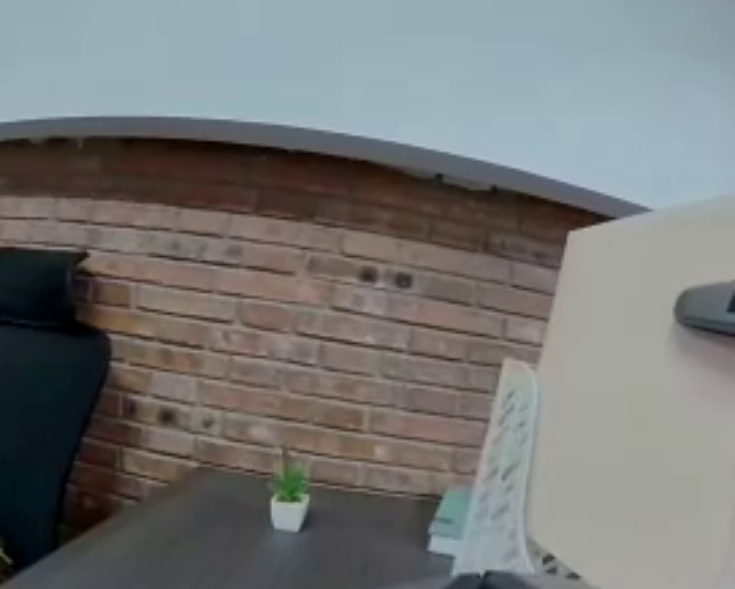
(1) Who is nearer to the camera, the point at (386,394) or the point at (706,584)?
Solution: the point at (706,584)
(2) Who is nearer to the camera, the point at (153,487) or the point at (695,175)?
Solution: the point at (695,175)
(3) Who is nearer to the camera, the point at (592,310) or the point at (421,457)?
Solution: the point at (592,310)
